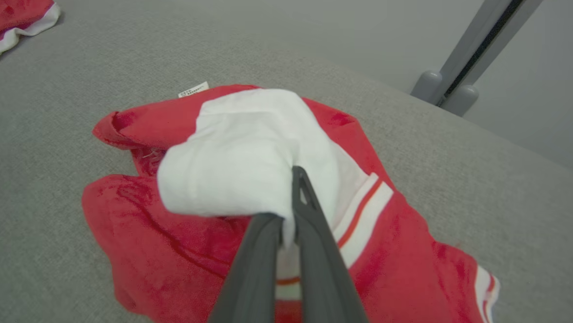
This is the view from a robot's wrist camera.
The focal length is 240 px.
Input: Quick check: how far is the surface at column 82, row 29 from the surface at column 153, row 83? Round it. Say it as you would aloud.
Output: Six inches.
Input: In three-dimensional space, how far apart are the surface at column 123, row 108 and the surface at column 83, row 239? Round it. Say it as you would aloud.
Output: Four inches.
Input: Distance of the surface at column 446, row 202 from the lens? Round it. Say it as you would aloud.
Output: Seven inches.
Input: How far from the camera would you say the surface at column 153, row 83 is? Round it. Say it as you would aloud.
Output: Nine inches.
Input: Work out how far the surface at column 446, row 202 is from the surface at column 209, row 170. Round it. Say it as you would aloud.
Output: Six inches.
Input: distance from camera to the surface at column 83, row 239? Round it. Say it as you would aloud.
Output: Six inches.
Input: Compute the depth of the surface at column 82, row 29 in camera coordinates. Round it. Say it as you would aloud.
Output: Eleven inches.
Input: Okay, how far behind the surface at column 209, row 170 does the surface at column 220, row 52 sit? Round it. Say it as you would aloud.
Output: Seven inches.
